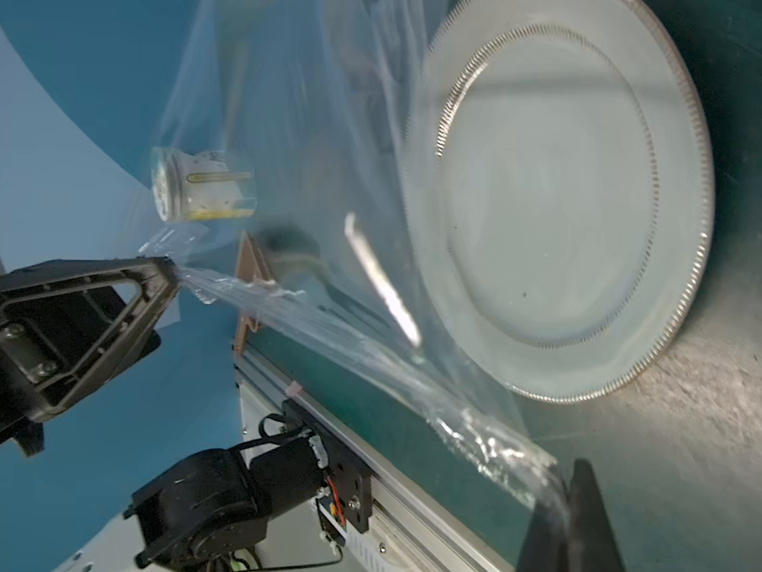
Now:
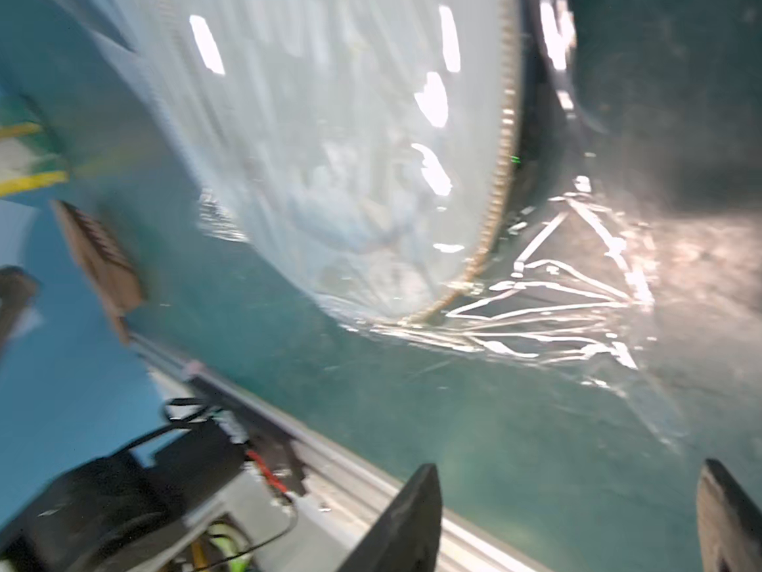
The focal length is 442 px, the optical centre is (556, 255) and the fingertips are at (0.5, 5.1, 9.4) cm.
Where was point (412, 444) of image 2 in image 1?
[501, 502]
